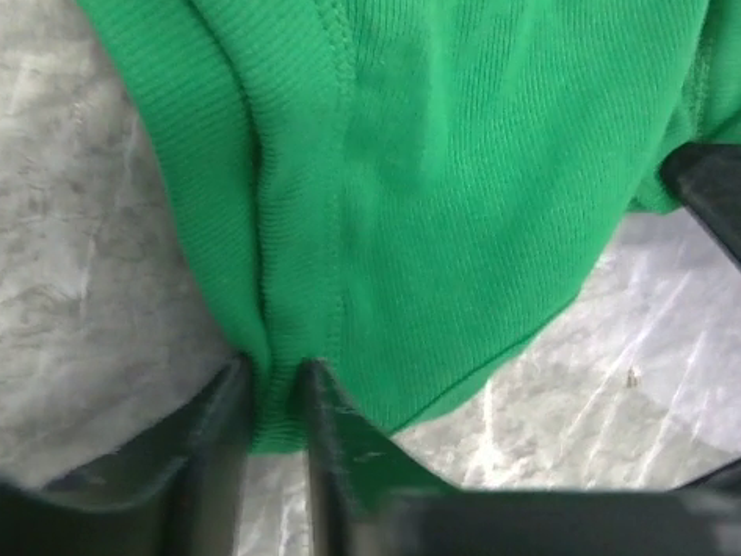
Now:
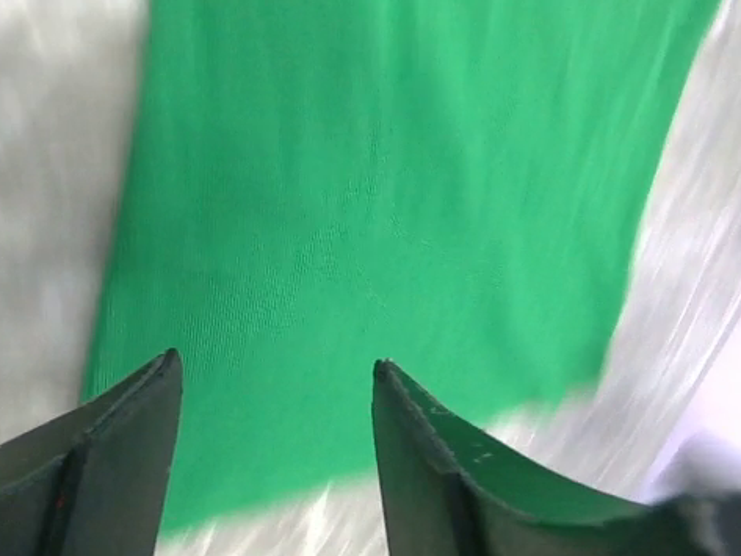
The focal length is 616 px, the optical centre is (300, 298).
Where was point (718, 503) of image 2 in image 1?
on the gripper
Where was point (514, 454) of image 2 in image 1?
on the gripper
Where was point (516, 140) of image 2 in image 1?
out of view
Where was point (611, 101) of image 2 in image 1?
out of view
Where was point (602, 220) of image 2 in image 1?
out of view
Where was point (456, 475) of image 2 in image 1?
on the gripper
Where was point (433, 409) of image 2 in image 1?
on the gripper
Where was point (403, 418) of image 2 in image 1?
on the gripper
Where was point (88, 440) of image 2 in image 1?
on the gripper
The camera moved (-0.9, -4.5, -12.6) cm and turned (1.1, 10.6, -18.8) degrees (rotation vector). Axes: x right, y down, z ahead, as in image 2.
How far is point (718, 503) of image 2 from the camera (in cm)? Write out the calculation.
In image 1: it moves with the camera, so can't triangulate
Depth by eye ≈ 3.3 cm
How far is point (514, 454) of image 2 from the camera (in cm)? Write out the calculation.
In image 1: it moves with the camera, so can't triangulate
Depth by eye ≈ 9.0 cm
